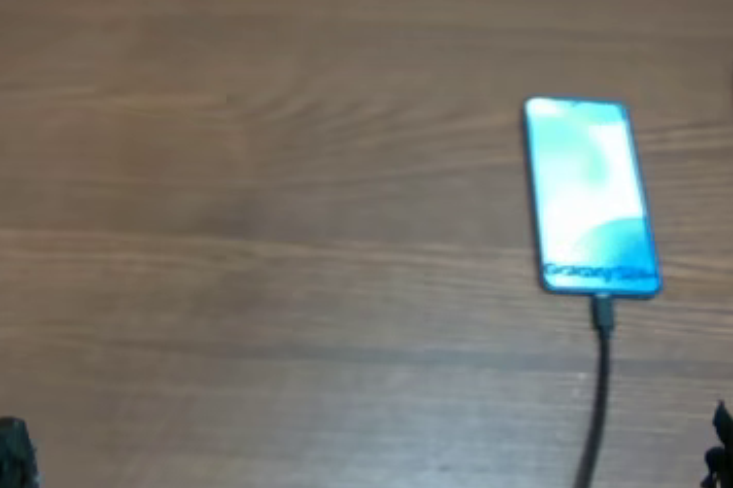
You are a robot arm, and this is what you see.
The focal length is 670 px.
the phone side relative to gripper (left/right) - right
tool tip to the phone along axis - 34 cm
